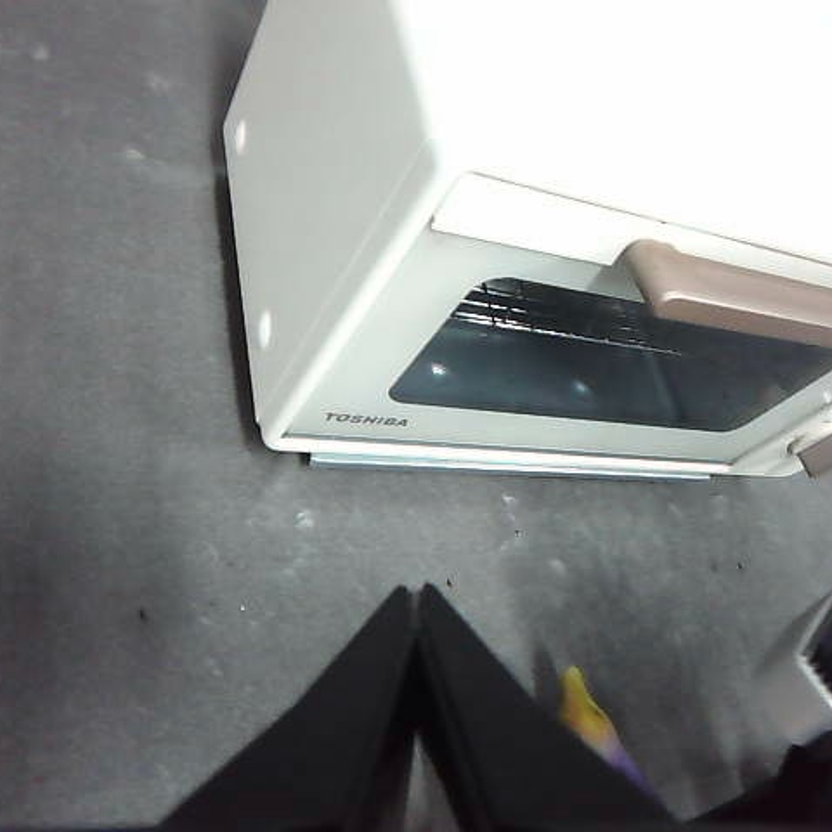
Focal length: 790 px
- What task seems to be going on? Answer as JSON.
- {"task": "unclear, possibly approaching a toaster oven with a gripper"}
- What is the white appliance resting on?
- A dark grey surface
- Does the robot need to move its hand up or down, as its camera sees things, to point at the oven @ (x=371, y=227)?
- Nudge it up.
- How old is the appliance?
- I can't tell its age from the photo.
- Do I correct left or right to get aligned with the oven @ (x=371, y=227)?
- I'd say left.
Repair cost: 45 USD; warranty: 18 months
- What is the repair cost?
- 45 USD
